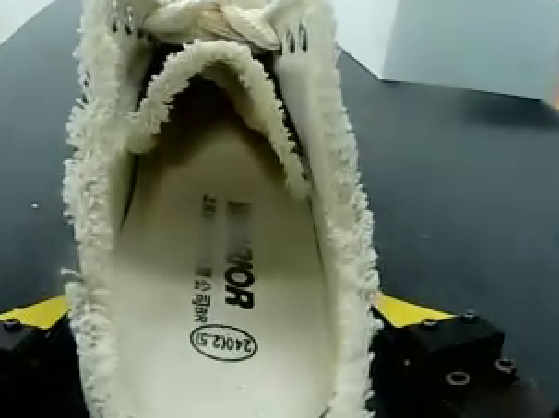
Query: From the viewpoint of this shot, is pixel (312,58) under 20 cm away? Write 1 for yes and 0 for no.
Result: 1
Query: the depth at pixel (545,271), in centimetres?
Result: 17.8 cm
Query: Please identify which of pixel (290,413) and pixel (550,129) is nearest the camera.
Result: pixel (290,413)
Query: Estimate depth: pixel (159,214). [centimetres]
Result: 12.6 cm
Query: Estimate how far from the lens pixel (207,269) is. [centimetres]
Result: 11.3 cm
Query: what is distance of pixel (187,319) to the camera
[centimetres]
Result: 9.7 cm
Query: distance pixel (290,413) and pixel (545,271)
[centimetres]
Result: 17.6 cm
